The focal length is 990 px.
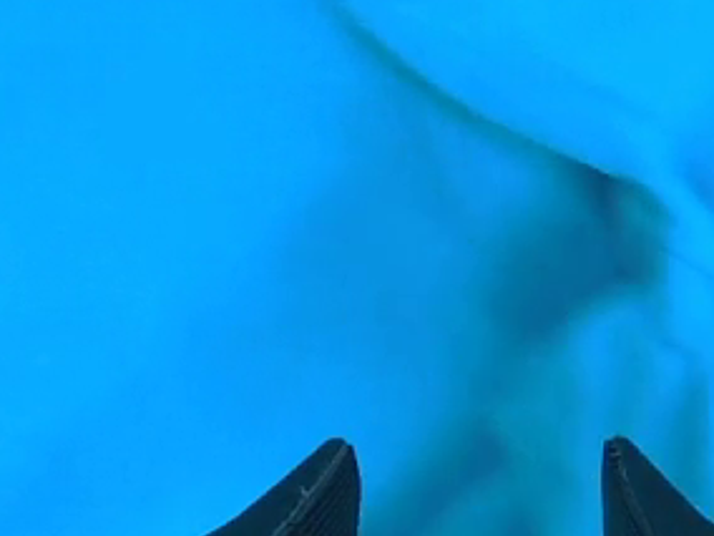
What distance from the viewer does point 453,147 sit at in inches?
8.19

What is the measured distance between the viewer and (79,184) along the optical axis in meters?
0.214

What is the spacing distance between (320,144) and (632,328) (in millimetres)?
76

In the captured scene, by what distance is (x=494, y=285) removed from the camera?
0.701 ft

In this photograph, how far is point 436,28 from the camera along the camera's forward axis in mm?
202

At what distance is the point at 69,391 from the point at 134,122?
60 millimetres

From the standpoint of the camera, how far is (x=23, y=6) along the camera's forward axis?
20.8 centimetres

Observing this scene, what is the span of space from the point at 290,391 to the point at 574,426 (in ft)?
0.208

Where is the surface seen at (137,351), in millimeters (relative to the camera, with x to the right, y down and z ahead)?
(-46, 18, 221)

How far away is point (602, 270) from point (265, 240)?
0.238 ft

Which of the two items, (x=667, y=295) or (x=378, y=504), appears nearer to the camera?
(x=667, y=295)

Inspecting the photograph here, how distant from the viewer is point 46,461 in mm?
227

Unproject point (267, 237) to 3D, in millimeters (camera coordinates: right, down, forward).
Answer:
(-18, -6, 215)

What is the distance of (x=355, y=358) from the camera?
219 millimetres

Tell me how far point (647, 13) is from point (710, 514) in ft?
0.371

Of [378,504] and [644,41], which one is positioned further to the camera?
[378,504]

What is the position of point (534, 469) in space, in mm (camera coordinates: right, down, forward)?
(40, 46, 219)

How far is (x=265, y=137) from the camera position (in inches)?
8.29

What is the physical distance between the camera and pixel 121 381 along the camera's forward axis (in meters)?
0.223

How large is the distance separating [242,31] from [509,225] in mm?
67
